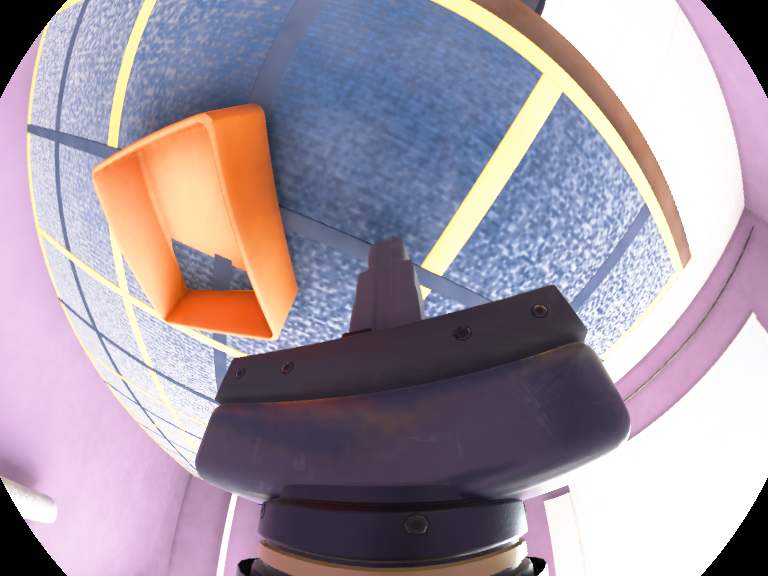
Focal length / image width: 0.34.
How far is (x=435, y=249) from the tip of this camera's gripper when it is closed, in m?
0.03

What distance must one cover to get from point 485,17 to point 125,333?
1.697 feet

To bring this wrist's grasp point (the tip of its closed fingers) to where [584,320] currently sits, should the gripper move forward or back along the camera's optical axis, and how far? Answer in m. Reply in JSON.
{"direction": "forward", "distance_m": 0.055}

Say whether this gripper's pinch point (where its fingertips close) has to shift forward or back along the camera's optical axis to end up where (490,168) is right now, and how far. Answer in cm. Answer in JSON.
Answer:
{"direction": "back", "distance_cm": 2.0}

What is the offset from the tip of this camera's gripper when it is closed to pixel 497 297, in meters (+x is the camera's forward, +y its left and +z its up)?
(0.038, -0.087, -0.028)

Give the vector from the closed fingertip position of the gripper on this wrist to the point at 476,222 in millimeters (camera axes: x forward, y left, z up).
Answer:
(1, -56, 22)

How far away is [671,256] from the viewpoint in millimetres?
157

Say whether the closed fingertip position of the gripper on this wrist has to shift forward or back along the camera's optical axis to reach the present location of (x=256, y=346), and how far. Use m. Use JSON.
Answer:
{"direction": "forward", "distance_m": 0.076}

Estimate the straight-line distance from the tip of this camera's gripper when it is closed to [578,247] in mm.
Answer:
151

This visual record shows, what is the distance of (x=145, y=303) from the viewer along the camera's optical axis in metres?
0.20

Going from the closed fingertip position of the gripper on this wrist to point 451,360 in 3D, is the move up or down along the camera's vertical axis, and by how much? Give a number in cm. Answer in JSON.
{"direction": "down", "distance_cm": 3.6}

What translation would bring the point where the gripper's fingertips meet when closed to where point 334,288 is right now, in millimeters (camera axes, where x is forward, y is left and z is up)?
(34, 40, -20)

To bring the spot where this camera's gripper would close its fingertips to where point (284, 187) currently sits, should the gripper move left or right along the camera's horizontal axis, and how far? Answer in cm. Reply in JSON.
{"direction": "left", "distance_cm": 6.6}

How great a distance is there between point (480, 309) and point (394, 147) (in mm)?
110

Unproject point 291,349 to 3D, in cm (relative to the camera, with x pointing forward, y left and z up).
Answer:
(7.7, 2.9, -1.9)

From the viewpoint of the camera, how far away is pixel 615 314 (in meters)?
0.21

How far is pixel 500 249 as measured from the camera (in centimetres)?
16.8

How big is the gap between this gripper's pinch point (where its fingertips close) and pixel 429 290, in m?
0.05

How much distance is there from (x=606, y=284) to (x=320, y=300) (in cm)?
26.3

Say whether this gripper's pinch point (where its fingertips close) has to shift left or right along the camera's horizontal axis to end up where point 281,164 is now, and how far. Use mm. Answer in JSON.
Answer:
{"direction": "left", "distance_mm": 66}
